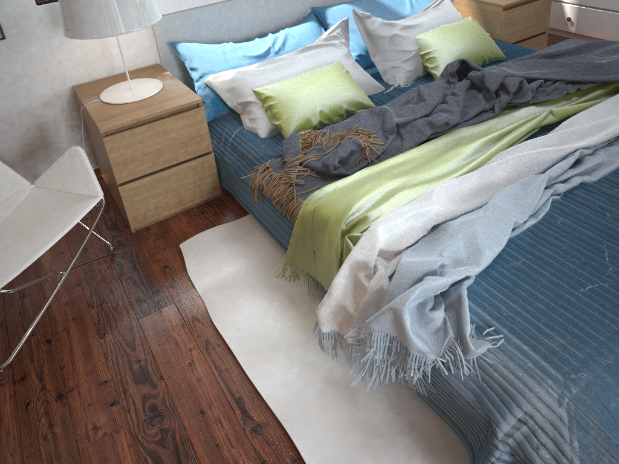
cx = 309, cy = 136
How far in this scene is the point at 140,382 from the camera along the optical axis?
1622mm

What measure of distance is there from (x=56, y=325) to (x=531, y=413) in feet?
5.10

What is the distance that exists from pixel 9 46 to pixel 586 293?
2.41 metres

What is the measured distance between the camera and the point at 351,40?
293 cm

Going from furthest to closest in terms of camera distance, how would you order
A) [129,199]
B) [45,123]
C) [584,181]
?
[45,123], [129,199], [584,181]

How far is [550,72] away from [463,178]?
876mm

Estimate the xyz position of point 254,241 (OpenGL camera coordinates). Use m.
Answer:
(-0.22, -0.43, -2.14)

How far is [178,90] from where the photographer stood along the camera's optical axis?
7.67 feet

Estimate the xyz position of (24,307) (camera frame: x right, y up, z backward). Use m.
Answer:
(-1.06, -0.64, -1.96)

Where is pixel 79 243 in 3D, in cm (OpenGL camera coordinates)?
(-99, -46, -227)

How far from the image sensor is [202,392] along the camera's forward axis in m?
1.57

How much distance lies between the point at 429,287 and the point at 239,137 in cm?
129

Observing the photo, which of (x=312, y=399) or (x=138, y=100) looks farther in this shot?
(x=138, y=100)

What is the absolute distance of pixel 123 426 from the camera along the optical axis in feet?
4.91

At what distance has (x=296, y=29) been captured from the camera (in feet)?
9.32

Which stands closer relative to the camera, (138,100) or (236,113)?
(138,100)

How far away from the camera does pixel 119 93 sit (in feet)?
7.67

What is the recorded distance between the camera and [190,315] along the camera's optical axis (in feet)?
6.06

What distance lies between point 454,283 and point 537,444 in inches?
16.4

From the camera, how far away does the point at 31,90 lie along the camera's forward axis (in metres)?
2.46

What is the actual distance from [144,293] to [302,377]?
0.73m

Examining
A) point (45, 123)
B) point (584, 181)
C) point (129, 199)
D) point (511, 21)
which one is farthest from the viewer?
point (511, 21)

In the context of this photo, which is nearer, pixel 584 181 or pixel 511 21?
pixel 584 181
